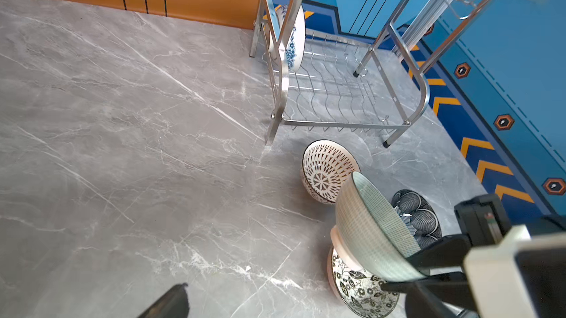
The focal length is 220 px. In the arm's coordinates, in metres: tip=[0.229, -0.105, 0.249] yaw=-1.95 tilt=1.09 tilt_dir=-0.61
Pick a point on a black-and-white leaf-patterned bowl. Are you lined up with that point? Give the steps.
Black-and-white leaf-patterned bowl: at (371, 303)
Going straight down, the gripper lands at: (226, 314)
Gap right in the image: about 0.198 m
Gap up in the image: about 0.012 m
Image right, in the arm's axes = (cos(yaw), sin(yaw)) = (cos(-1.95), sin(-1.95)) = (-0.370, -0.929)
Image up, in the arm's axes = (-sin(yaw), cos(yaw)) = (0.929, -0.370)
Move = gap right * image right + gap up * image up = 0.198 * (-0.370, -0.929) + 0.012 * (0.929, -0.370) = (-0.062, -0.188) m
Target = tip + move = (0.229, -0.105) + (-0.062, -0.188) = (0.167, -0.293) m
Distance to move = sqrt((-0.062)^2 + (-0.188)^2) = 0.198 m
Lined up (within 0.02 m)? 0.198 >= 0.02, so no
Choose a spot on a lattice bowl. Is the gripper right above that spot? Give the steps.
Lattice bowl: at (329, 164)
Going straight down, the gripper lands at: (226, 314)
Gap right in the image: about 0.150 m
Gap up in the image: about 0.229 m
Image right, in the arm's axes = (cos(yaw), sin(yaw)) = (cos(-1.95), sin(-1.95)) = (-0.370, -0.929)
Image up, in the arm's axes = (-sin(yaw), cos(yaw)) = (0.929, -0.370)
Move = gap right * image right + gap up * image up = 0.150 * (-0.370, -0.929) + 0.229 * (0.929, -0.370) = (0.157, -0.224) m
Target = tip + move = (0.229, -0.105) + (0.157, -0.224) = (0.386, -0.329) m
Distance to move = sqrt(0.157^2 + (-0.224)^2) = 0.274 m
Lined up (within 0.02 m)? 0.274 >= 0.02, so no
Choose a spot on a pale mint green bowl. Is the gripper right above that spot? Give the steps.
Pale mint green bowl: at (371, 227)
Going straight down, the gripper lands at: (226, 314)
Gap right in the image: about 0.089 m
Gap up in the image: about 0.056 m
Image right, in the arm's axes = (cos(yaw), sin(yaw)) = (cos(-1.95), sin(-1.95)) = (-0.370, -0.929)
Image up, in the arm's axes = (-sin(yaw), cos(yaw)) = (0.929, -0.370)
Move = gap right * image right + gap up * image up = 0.089 * (-0.370, -0.929) + 0.056 * (0.929, -0.370) = (0.019, -0.103) m
Target = tip + move = (0.229, -0.105) + (0.019, -0.103) = (0.248, -0.208) m
Distance to move = sqrt(0.019^2 + (-0.103)^2) = 0.105 m
Lined up (within 0.02 m)? 0.105 >= 0.02, so no
